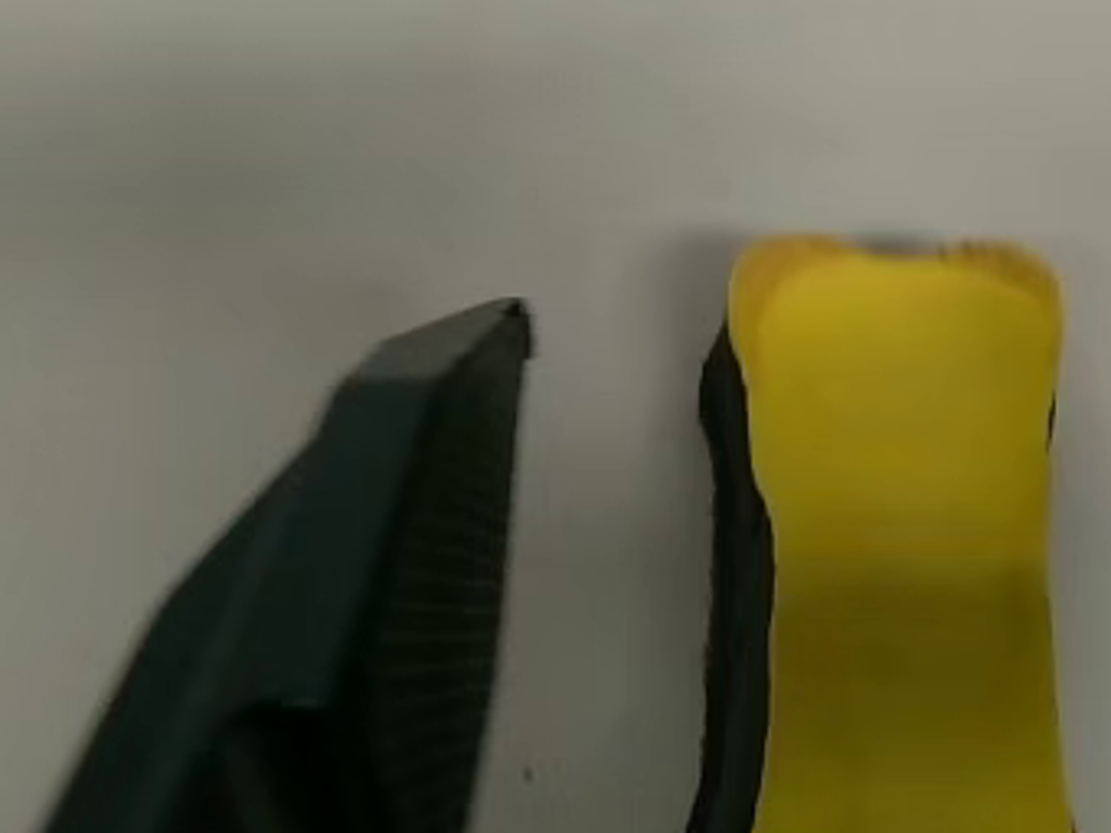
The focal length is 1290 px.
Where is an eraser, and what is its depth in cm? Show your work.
Position in the image: (890, 589)
Opposite edges: (710, 623), (1050, 623)
Size in pixels = 1050 - 710 = 340 px
True size ≈ 3.5 cm
Depth = focal length * true size / size in pixels = 1290 * 3.5 / 340 = 13.3 cm
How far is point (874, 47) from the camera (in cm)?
16.2
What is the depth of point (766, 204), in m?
0.155
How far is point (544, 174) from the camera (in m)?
0.156
